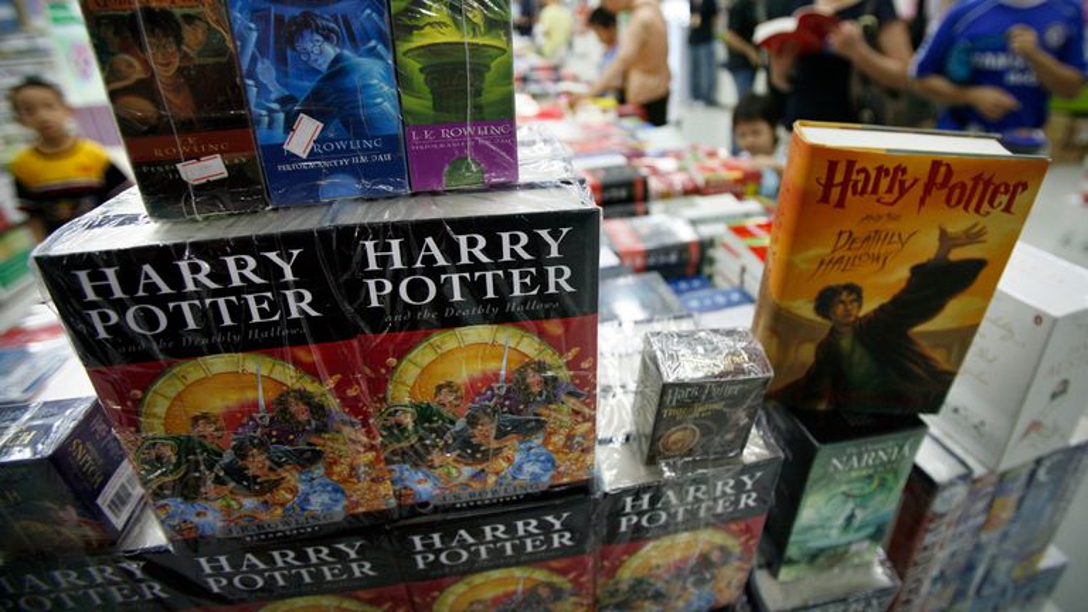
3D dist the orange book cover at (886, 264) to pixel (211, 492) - 477 mm.
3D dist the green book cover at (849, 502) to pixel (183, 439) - 491 mm.
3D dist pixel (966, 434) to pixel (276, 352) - 586 mm.
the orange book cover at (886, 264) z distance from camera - 486 mm.
